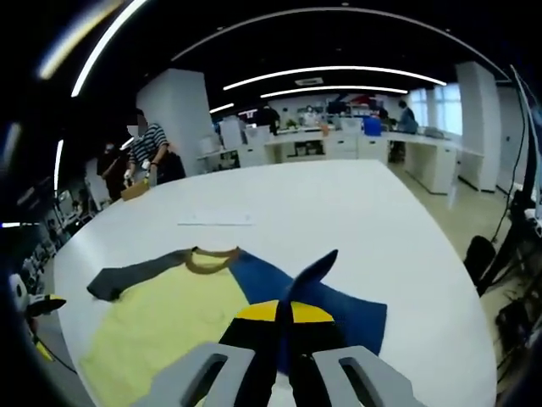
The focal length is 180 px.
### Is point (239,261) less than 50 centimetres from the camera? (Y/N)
Y

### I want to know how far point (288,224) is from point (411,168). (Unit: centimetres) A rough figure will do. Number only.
322

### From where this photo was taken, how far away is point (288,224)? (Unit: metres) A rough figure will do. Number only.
0.42

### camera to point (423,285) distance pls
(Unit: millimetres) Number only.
199

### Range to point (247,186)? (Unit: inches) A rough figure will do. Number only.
28

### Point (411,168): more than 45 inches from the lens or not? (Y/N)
Y

